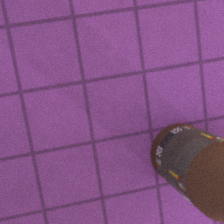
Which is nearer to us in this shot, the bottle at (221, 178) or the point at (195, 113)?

The bottle at (221, 178)

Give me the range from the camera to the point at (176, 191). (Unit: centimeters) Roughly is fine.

Roughly 32 centimeters

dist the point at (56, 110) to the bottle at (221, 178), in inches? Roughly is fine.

Roughly 5 inches

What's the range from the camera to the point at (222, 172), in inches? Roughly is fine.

Roughly 8 inches

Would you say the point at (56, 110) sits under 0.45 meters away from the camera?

Yes

